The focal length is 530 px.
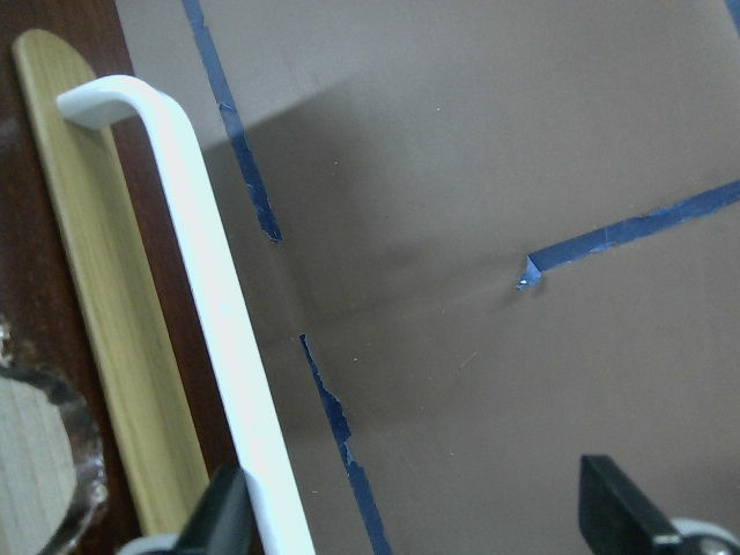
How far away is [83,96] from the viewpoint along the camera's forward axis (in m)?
0.159

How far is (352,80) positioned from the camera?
275mm

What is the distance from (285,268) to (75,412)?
0.515 ft

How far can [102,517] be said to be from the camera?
0.139 m

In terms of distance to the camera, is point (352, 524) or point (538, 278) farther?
point (352, 524)

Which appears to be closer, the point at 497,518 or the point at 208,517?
the point at 208,517

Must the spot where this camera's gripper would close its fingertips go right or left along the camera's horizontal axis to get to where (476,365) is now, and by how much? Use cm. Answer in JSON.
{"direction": "right", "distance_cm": 3.8}

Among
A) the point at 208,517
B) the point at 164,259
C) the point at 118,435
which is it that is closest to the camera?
the point at 208,517

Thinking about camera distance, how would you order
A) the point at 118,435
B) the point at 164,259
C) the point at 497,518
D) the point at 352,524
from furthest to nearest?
the point at 352,524 > the point at 497,518 > the point at 164,259 > the point at 118,435

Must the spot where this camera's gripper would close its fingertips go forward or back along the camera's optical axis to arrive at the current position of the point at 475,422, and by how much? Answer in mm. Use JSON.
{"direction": "forward", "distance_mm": 102}

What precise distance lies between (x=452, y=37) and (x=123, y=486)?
0.761ft

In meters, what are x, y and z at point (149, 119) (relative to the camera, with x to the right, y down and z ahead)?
(-0.064, -0.044, 0.150)

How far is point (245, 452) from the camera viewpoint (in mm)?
133

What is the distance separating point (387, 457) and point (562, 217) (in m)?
0.148

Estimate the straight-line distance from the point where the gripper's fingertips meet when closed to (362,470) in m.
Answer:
0.130

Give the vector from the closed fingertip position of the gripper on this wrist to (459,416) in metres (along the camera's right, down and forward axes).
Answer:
(0.030, 0.011, 0.104)

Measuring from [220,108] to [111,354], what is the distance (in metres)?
0.191

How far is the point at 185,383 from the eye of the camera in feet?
0.553

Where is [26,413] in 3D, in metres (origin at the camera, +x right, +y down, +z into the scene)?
(-0.094, 0.037, 0.143)

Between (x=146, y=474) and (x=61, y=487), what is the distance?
0.071ft

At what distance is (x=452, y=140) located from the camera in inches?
10.25

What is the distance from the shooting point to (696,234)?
22.9cm

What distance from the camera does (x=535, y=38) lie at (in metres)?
0.247

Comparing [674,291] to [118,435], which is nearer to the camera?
[118,435]

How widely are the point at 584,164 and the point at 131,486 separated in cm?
21.6

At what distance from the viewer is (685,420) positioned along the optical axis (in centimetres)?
23.3

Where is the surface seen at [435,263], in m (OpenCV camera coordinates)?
(0.029, -0.005, 0.265)
